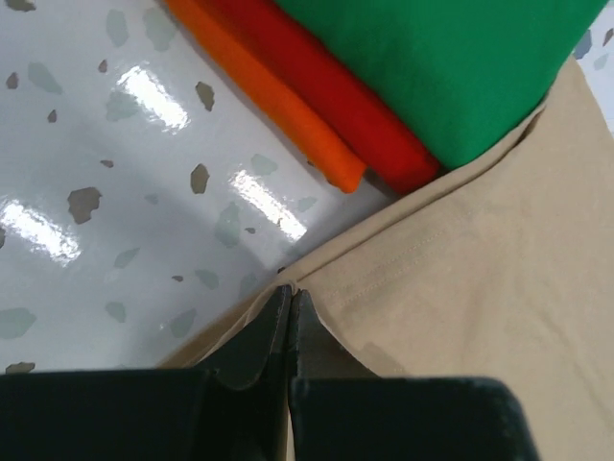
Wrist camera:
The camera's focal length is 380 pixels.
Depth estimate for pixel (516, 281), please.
Around 25.5 cm.
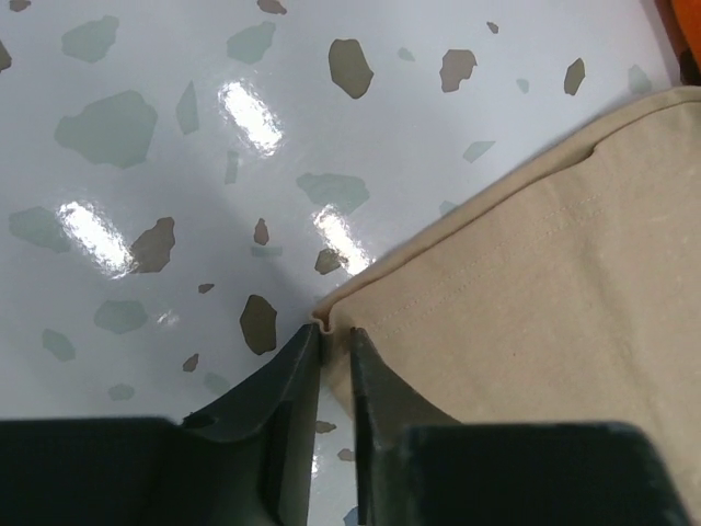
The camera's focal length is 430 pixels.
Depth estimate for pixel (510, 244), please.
Around 16.7 cm.
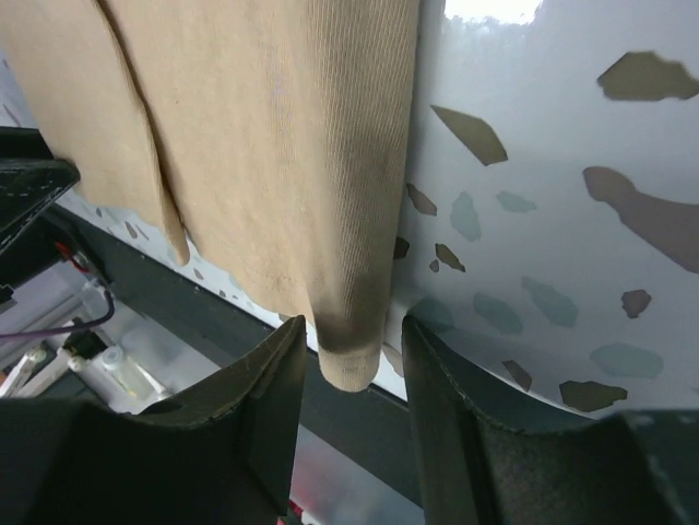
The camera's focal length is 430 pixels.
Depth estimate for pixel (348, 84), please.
Around 8.3 cm.
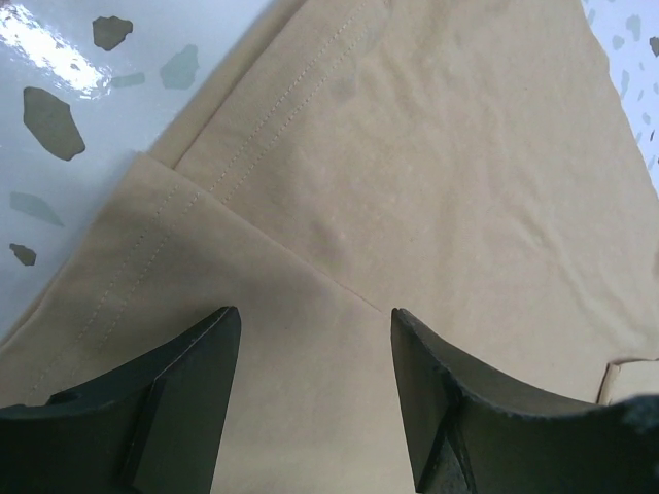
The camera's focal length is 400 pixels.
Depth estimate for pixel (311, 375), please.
Around 18.4 cm.
